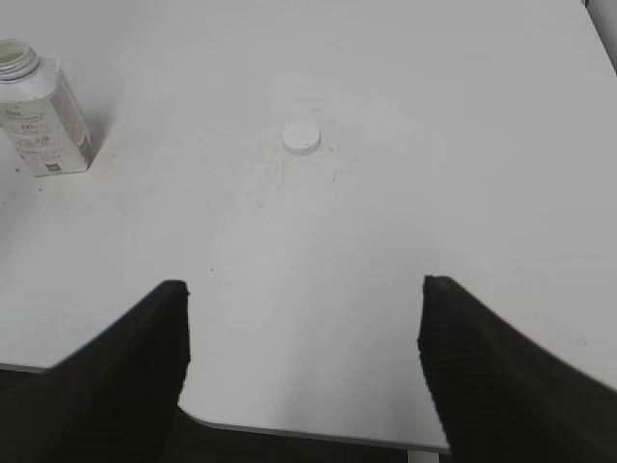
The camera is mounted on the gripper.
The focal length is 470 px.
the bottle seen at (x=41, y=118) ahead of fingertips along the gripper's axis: 29cm
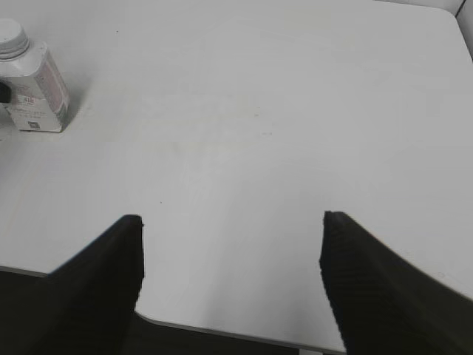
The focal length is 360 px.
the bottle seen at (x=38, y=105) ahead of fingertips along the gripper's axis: 30cm
